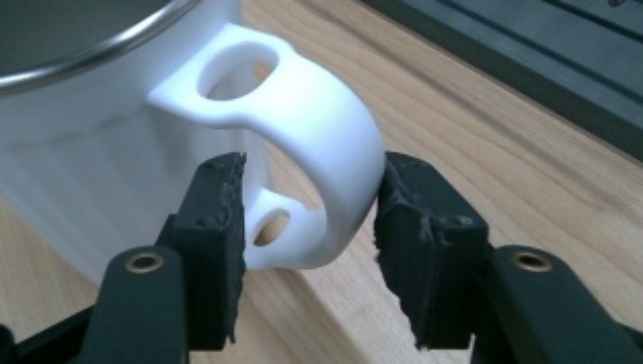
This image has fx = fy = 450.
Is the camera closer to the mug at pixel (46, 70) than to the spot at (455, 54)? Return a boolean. True
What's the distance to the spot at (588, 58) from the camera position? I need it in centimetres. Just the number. 19.0
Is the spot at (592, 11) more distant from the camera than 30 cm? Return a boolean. False
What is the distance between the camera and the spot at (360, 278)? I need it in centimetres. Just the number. 15.5
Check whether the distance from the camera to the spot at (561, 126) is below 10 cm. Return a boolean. False
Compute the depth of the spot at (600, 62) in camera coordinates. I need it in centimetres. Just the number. 18.7
